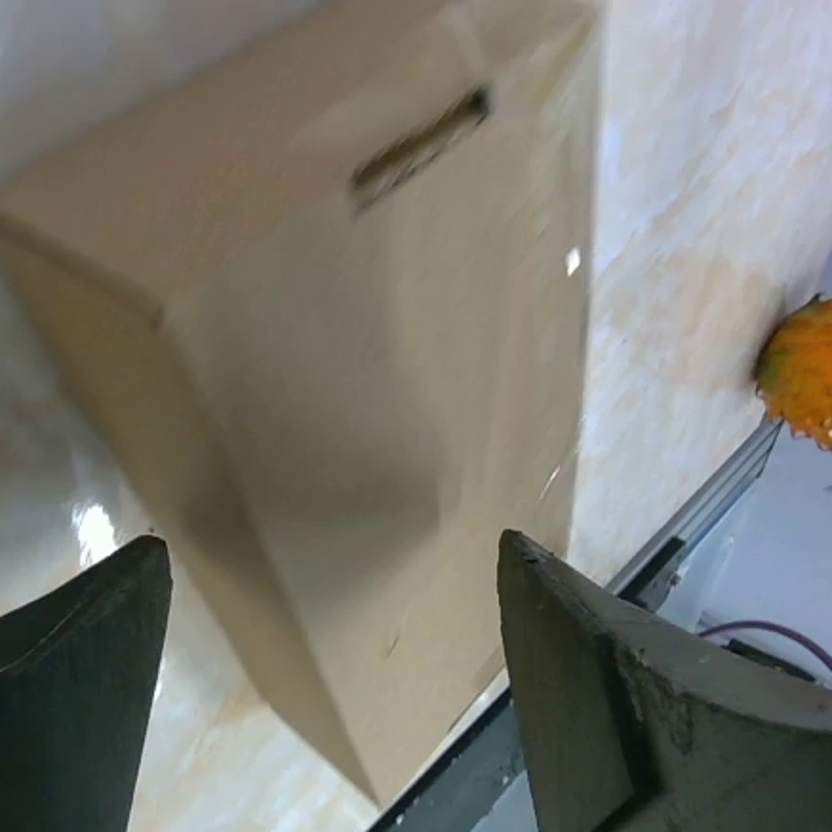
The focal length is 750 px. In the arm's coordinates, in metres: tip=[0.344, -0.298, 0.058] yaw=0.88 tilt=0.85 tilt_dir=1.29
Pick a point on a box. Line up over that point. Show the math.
Box: at (301, 277)
Spot straight below the gripper: (330, 553)
Error right in the picture ~ -0.019 m
Error up in the picture ~ 0.066 m
Picture right, in the arm's axes = (cos(yaw), sin(yaw)) = (cos(0.88), sin(0.88)) = (0.637, 0.771)
Picture up, in the arm's axes = (-sin(yaw), cos(yaw)) = (-0.771, 0.637)
Move = error right * picture right + error up * picture up = -0.019 * (0.637, 0.771) + 0.066 * (-0.771, 0.637) = (-0.063, 0.027) m
New position = tip + move = (0.344, -0.298) + (-0.063, 0.027) = (0.281, -0.271) m
Distance to move = sqrt((-0.063)**2 + 0.027**2) = 0.069 m
Lined up already (within 0.02 m)? 0.069 >= 0.02, so no
